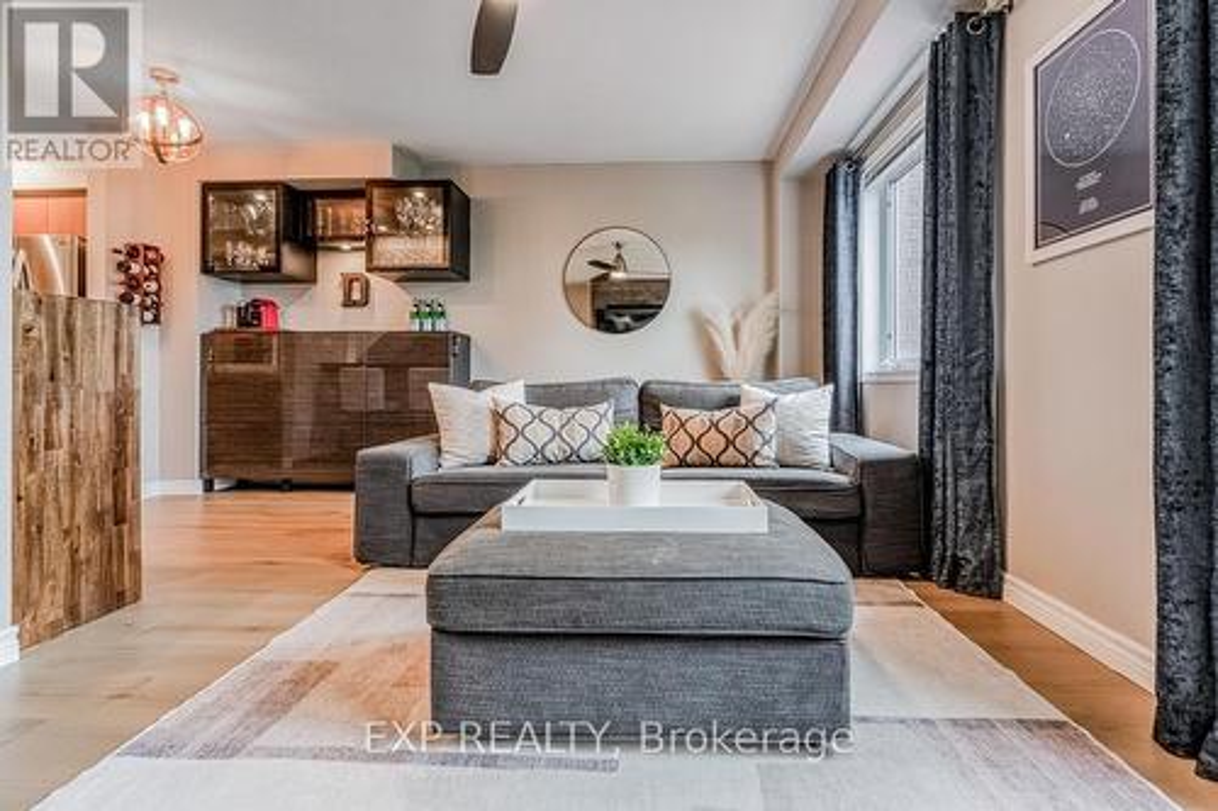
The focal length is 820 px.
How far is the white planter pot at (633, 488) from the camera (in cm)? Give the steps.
Endpoints: (607, 483), (661, 483)
True size ≈ 15.4 cm
Apparent size = 661 − 607 = 54 px
Depth = focal length × true size / apparent size = 820 × 15.4 / 54 = 233.9 cm
